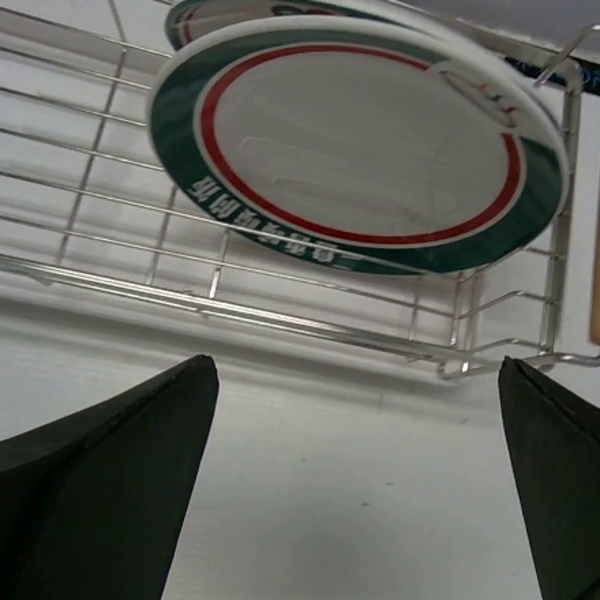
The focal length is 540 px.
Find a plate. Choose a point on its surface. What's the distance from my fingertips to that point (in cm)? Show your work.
Where the fingertips would meet: at (356, 370), depth: about 14.9 cm
Plate: at (386, 142), depth: about 25.6 cm
Ahead = object depth - fingertip depth = 25.6 - 14.9 = 10.7 cm
Right of the fingertips: about 1.0 cm
Down from the fingertips: about -9.7 cm
Straight-line distance = sqrt(ahead^2 + right^2 + down^2) = sqrt(10.7^2 + 1.0^2 + (-9.7)^2) = 14.5 cm
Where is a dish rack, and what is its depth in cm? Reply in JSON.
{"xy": [66, 220], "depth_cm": 34.5}
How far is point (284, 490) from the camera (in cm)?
35.5
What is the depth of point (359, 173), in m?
0.29
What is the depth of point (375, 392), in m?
0.38
